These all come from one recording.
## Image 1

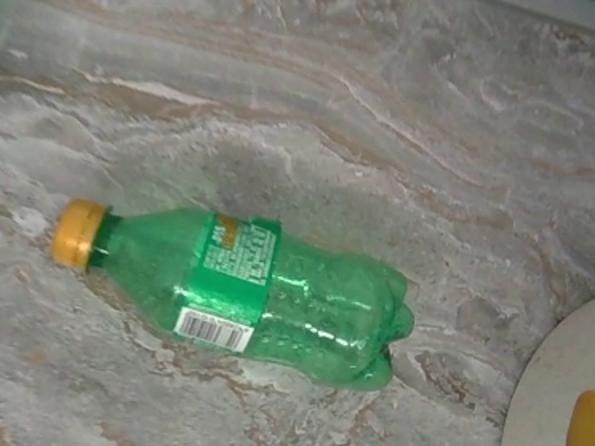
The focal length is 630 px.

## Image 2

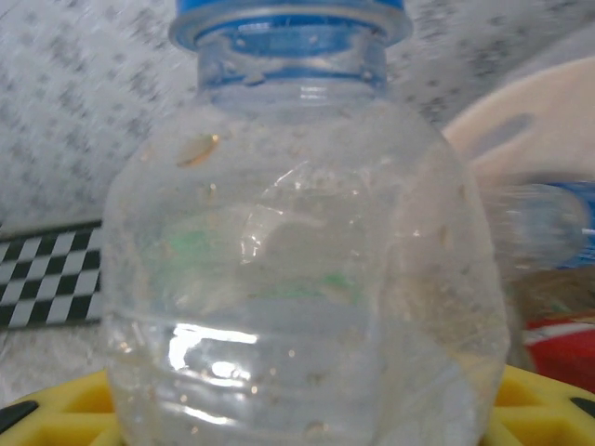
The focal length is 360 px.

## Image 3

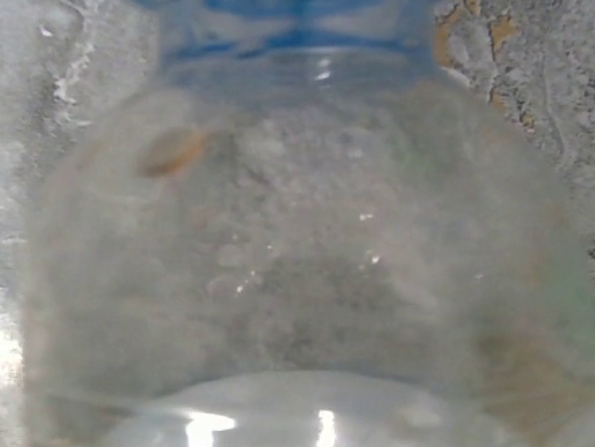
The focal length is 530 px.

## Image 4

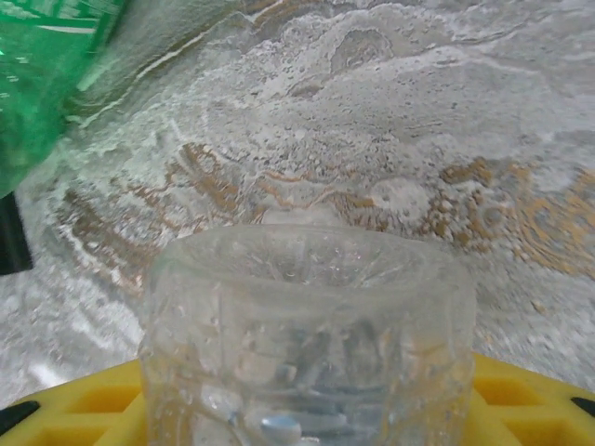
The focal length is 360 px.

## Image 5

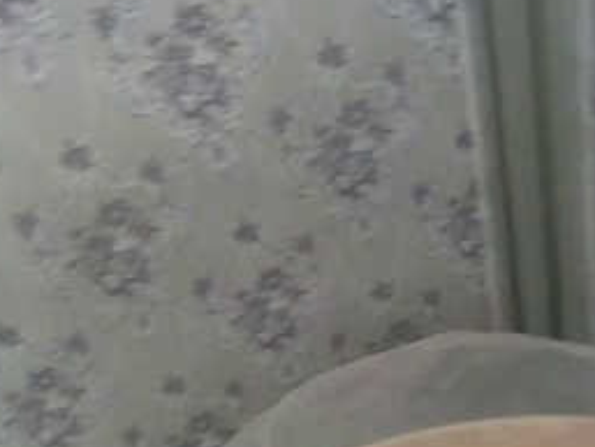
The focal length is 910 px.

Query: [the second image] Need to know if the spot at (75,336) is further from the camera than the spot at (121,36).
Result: yes
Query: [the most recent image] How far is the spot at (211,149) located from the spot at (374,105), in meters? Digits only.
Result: 0.077
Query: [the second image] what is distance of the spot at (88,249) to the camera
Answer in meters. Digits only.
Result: 0.620
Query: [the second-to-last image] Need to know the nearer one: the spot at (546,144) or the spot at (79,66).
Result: spot at (546,144)
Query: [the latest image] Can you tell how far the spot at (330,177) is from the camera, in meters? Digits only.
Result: 0.424
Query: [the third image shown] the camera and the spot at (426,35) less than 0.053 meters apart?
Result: no
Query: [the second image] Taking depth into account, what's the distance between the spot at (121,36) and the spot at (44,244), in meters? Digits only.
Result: 0.451
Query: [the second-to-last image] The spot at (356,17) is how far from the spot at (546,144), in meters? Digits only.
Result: 0.065
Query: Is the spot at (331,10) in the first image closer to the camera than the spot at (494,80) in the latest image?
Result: yes
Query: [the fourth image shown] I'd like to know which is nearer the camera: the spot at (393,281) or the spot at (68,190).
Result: spot at (393,281)
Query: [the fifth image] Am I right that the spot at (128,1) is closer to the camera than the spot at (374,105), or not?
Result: yes
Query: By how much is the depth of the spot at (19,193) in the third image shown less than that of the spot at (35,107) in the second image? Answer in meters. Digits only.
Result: 0.417
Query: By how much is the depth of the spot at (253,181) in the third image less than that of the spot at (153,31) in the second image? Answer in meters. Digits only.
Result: 0.307
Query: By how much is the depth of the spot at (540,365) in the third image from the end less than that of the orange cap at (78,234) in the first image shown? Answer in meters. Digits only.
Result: 0.170
